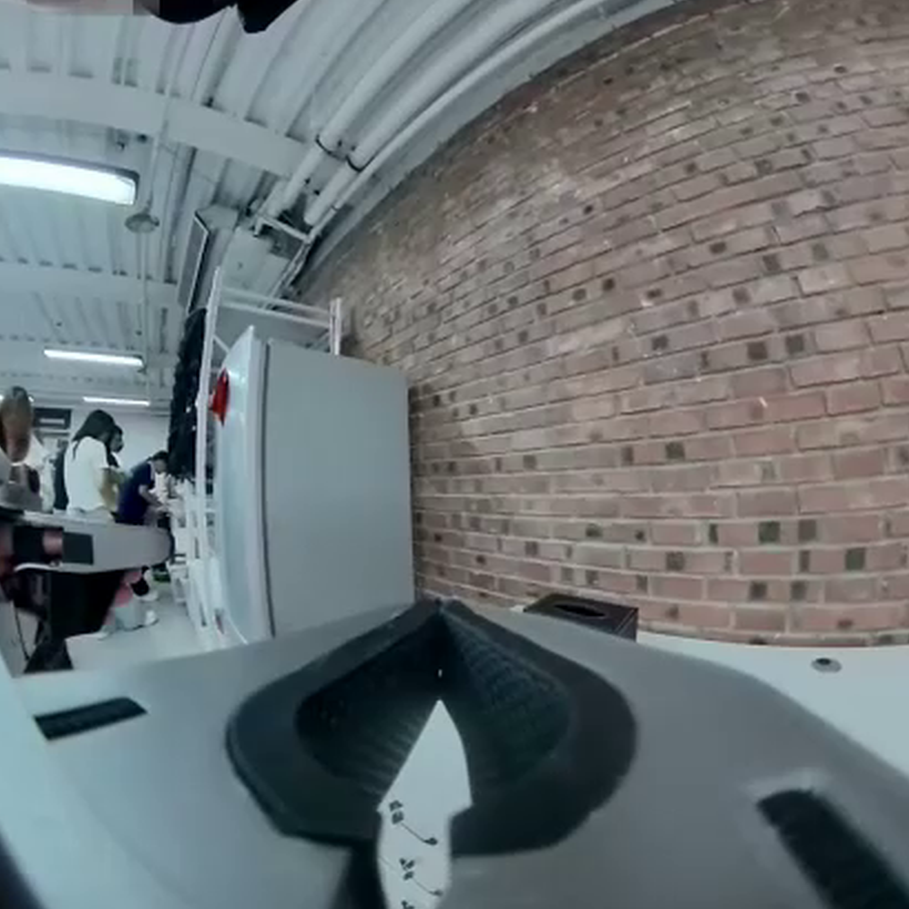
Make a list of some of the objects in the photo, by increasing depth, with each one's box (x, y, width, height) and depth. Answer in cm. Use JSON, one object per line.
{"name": "black box", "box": [525, 592, 114, 49], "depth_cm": 53.4}
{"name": "white metal rack", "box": [180, 268, 164, 379], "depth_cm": 129.4}

